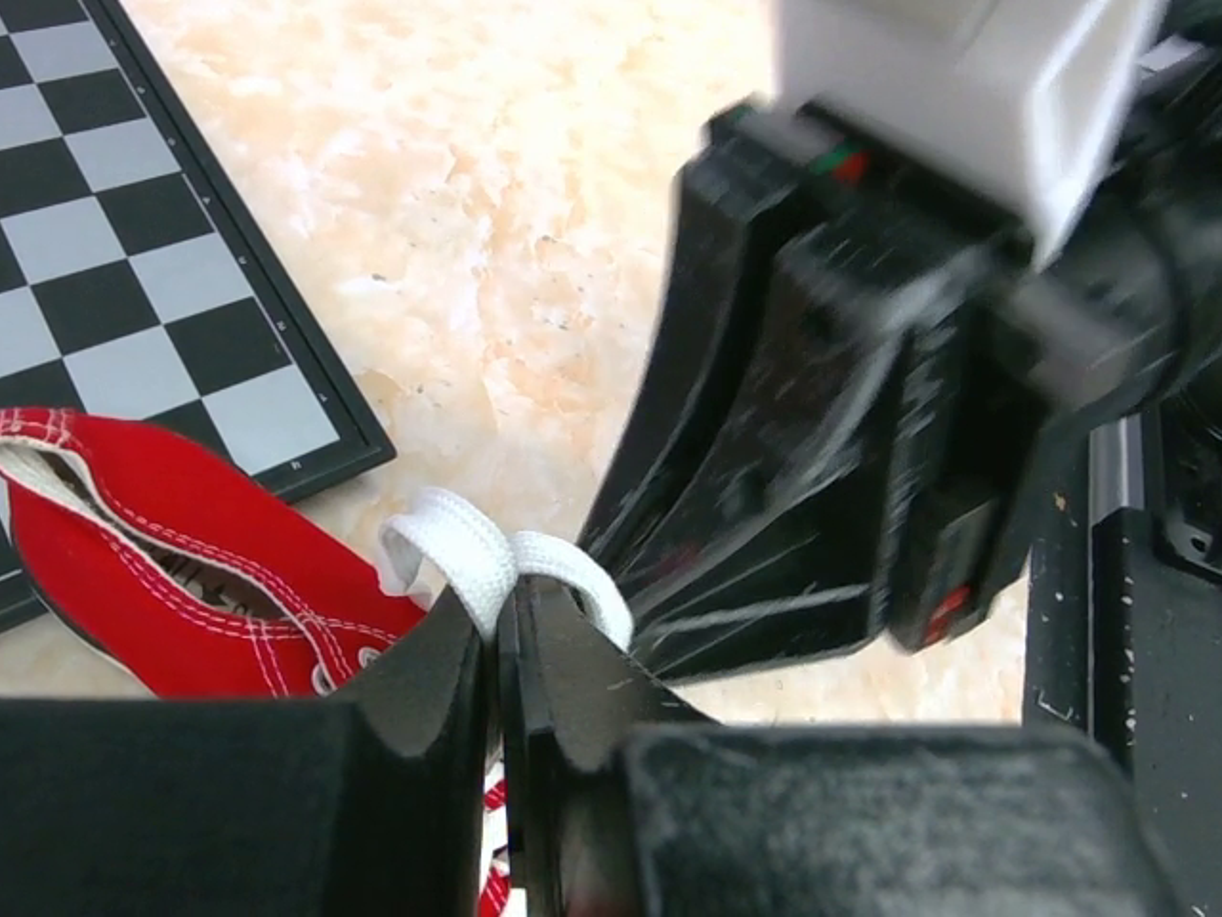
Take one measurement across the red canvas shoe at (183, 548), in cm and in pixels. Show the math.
True size: about 5.9 cm
Opposite edges: (109, 655), (238, 472)
Size in pixels = sqrt((238 - 109)^2 + (655 - 472)^2) = 224 px
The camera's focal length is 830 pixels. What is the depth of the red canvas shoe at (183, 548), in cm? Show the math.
Depth = focal length * true size / size in pixels = 830 * 5.9 / 224 = 21.9 cm
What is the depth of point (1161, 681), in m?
0.325
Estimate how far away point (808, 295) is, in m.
0.122
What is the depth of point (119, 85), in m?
0.360
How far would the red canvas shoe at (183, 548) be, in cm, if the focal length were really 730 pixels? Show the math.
Depth = focal length * true size / size in pixels = 730 * 5.9 / 224 = 19.2 cm
